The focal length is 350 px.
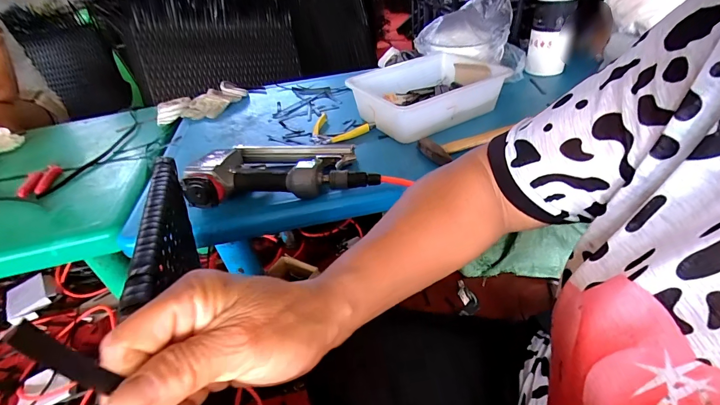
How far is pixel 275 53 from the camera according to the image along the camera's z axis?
1.66 meters

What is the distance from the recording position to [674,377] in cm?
15.8

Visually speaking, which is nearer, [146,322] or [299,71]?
[146,322]

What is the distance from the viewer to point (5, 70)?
4.006 ft

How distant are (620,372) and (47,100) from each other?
1.98m

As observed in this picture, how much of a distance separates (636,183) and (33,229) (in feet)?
2.58

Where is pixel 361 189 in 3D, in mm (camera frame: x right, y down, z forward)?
(2, -20, 521)

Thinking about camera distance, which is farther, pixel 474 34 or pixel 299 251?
pixel 299 251

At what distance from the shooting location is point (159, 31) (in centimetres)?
136.9

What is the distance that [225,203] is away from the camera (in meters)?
0.53

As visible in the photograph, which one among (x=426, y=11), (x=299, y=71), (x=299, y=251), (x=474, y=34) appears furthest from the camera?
(x=426, y=11)

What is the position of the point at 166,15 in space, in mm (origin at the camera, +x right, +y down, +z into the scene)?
(-748, -724, 1361)

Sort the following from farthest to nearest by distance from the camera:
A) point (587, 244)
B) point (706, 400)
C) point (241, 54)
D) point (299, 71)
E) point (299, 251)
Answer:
point (299, 71) → point (241, 54) → point (299, 251) → point (587, 244) → point (706, 400)

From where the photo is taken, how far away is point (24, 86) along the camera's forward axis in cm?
143.4

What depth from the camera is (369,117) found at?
0.70m

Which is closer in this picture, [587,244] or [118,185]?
[587,244]

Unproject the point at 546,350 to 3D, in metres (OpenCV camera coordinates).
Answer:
(0.185, 0.147, 0.350)

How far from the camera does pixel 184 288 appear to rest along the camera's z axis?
6.39 inches

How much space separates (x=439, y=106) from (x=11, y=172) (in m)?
0.93

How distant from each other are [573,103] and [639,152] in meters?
0.05

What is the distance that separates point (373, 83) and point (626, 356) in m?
0.66

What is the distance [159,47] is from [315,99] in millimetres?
894

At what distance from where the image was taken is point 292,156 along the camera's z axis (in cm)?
60.0
